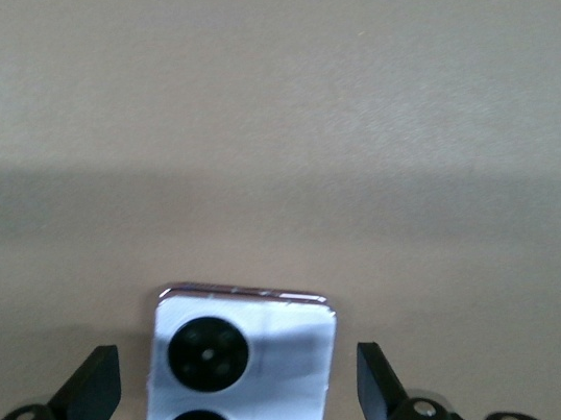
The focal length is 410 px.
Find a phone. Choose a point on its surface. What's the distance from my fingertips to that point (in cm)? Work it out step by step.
Where the fingertips would meet: pixel (238, 350), depth ≈ 16.4 cm
Phone: pixel (242, 369), depth ≈ 16.1 cm
Ahead = object depth − fingertip depth = 16.1 − 16.4 = -0.3 cm
Right of the fingertips ≈ 0.2 cm
Down from the fingertips ≈ 0.7 cm
Distance = √(ahead² + right² + down²) = √((-0.3)² + 0.2² + 0.7²) = 0.8 cm
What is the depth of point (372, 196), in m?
0.176
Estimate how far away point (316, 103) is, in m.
0.169
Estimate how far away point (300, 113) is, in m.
0.169
